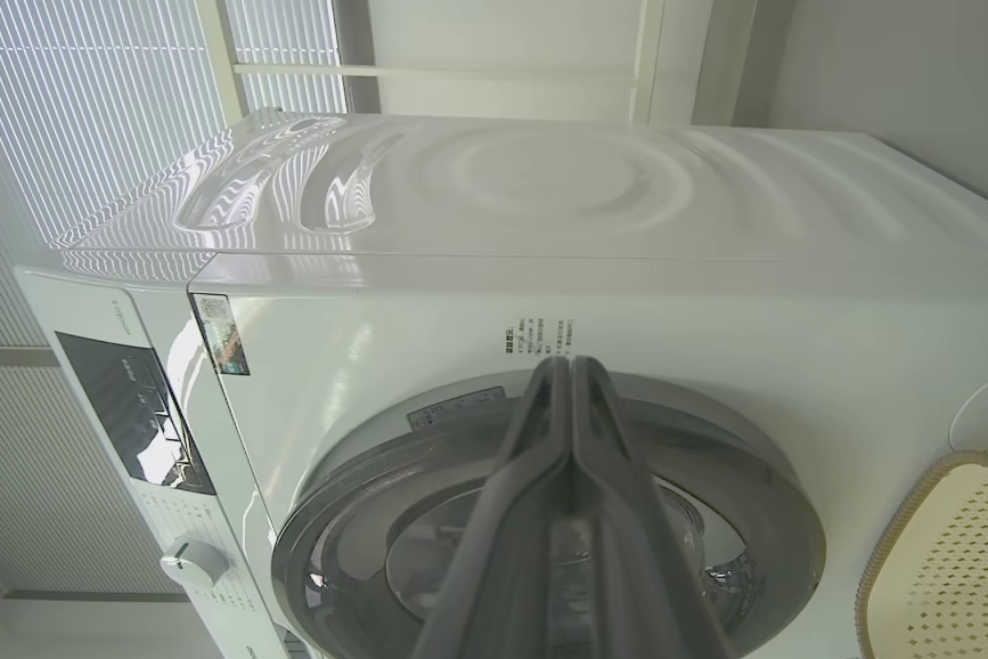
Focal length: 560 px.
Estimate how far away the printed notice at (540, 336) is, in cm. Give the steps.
True span ≈ 4.5 cm
Edge pixels: (505, 336), (573, 336)
Span in the image = 573 - 505 = 68 px
Distance = focal length · true span / span in the image = 560 · 4.5 / 68 = 37.1 cm
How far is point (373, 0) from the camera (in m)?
1.001
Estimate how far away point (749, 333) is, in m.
0.375
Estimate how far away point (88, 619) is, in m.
1.926
